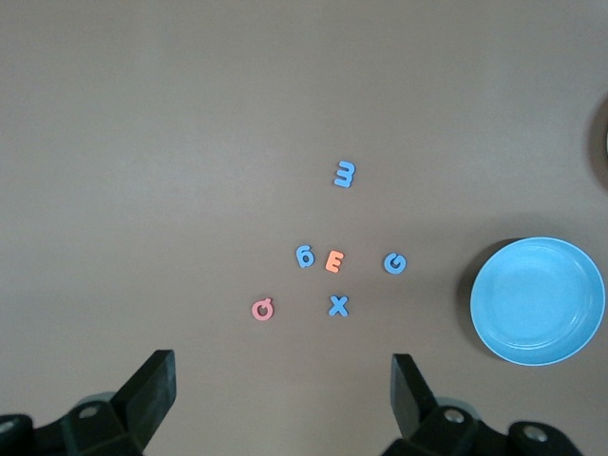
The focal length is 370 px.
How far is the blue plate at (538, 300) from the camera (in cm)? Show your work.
True size: about 19.7 cm
Edge pixels: (537, 237), (537, 366)
Size in the image = 366 - 237 = 129 px
Depth = focal length * true size / size in the image = 370 * 19.7 / 129 = 56.5 cm
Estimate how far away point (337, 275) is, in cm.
58.5
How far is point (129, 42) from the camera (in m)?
0.57
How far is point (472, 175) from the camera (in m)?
0.56
